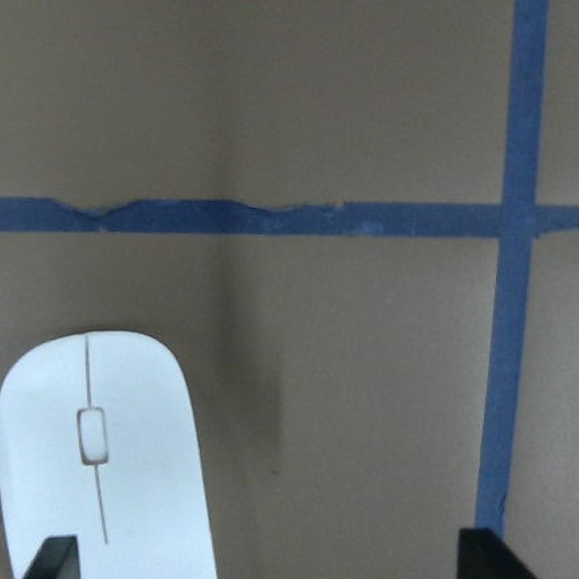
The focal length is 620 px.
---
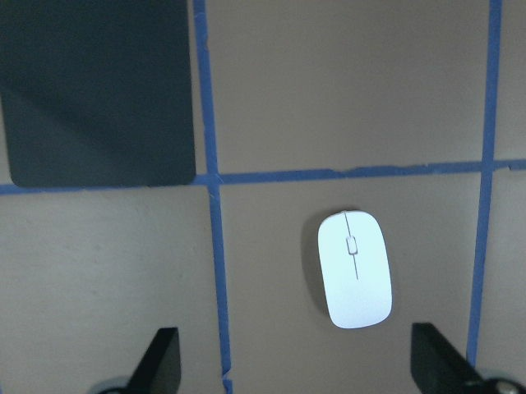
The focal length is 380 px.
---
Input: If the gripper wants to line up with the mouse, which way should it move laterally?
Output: right
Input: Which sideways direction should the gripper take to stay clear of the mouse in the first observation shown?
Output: right
